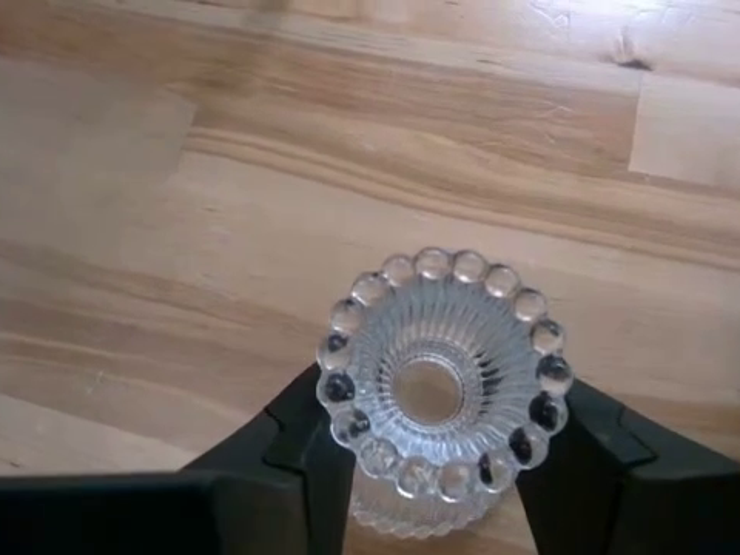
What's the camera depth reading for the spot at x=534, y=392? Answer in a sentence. The camera is 80 millimeters from the spot at x=534, y=392.
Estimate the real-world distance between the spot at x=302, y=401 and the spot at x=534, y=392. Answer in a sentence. That's roughly 37 millimeters.
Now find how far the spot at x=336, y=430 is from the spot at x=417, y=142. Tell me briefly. Just about 146 millimeters.
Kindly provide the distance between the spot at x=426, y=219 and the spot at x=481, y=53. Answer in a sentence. I'd say 78 millimeters.
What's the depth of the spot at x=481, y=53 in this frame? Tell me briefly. Estimated at 206 millimeters.
